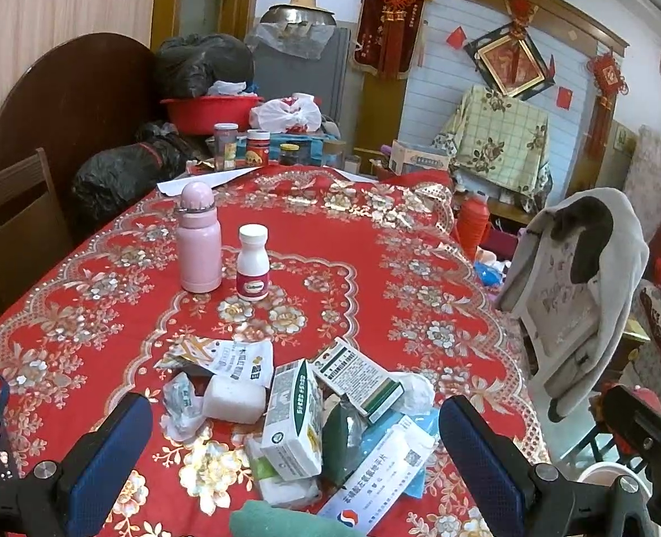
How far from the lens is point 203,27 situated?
185.2 cm

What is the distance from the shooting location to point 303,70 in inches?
69.97

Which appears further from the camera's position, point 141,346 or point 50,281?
point 50,281

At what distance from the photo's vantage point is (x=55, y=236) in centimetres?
79.6

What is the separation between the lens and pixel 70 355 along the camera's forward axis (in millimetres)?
343

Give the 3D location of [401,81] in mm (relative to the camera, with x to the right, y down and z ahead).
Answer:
(590, -1492, 2427)

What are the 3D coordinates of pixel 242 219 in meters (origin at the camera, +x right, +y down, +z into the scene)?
(-0.196, -0.113, 0.758)

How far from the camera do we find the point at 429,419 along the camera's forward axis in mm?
323

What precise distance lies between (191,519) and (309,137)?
1.30m

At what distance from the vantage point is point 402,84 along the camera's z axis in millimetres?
2438

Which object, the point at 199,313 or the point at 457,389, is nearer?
the point at 457,389

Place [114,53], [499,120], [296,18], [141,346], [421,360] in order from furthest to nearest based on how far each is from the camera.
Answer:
1. [499,120]
2. [296,18]
3. [114,53]
4. [421,360]
5. [141,346]

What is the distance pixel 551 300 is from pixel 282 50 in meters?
1.81

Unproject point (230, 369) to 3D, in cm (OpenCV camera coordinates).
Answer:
(-10.9, 11.0, 35.4)

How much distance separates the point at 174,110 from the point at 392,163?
948mm

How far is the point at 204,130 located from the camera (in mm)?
1296

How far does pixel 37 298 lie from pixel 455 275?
2.571 ft

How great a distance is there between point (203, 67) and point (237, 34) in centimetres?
137.6

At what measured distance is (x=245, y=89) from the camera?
133.0 centimetres

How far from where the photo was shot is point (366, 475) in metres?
0.25

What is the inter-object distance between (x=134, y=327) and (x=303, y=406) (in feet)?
0.93

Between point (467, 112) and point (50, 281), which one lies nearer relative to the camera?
point (50, 281)

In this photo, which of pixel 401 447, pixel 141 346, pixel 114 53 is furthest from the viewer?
pixel 114 53
